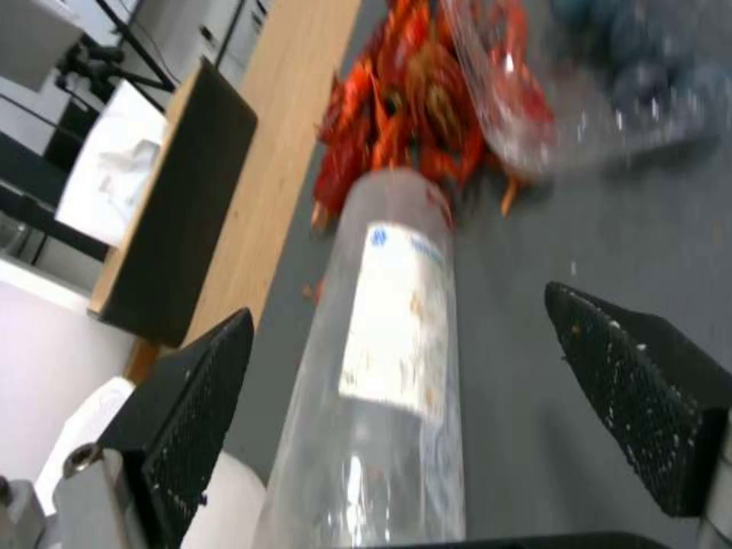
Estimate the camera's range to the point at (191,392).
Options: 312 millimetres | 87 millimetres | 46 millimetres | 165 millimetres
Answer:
87 millimetres
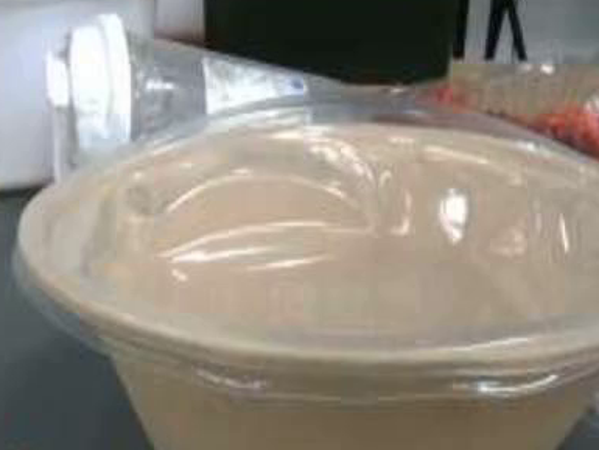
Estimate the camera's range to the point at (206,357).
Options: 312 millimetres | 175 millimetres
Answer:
175 millimetres
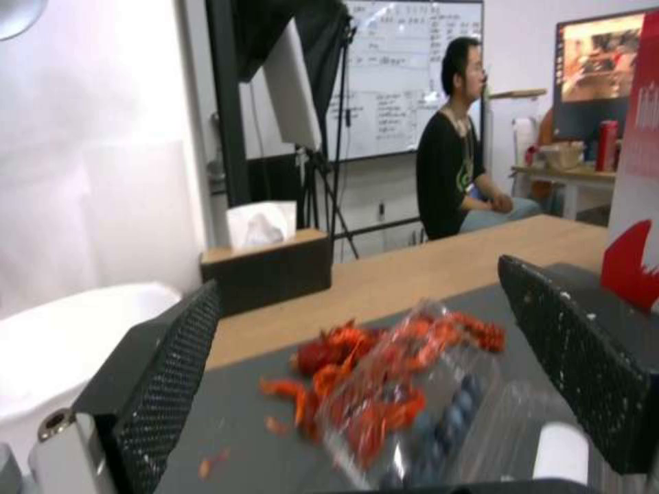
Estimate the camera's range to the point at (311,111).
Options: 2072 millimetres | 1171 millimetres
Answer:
1171 millimetres
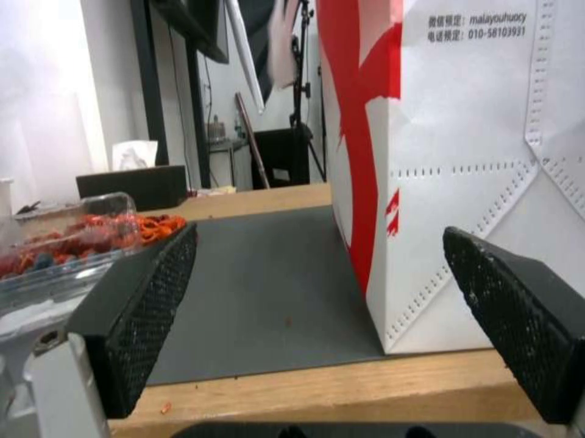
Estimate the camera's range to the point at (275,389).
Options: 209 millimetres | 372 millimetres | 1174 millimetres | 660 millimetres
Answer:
209 millimetres
